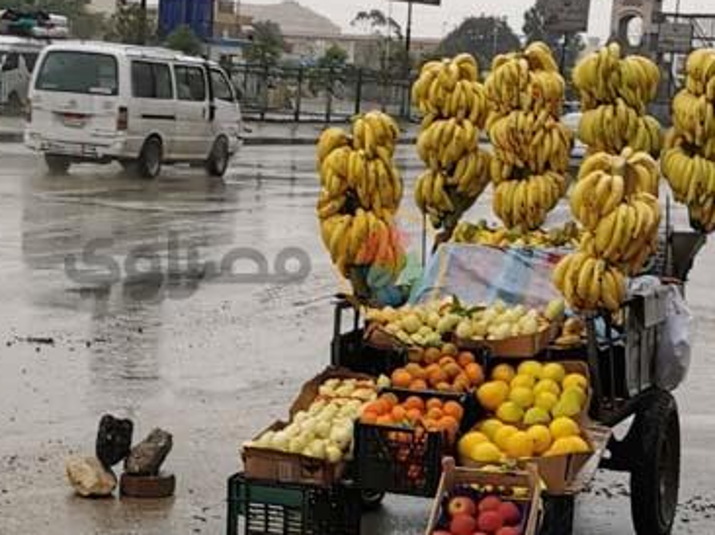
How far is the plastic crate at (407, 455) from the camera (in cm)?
573.0
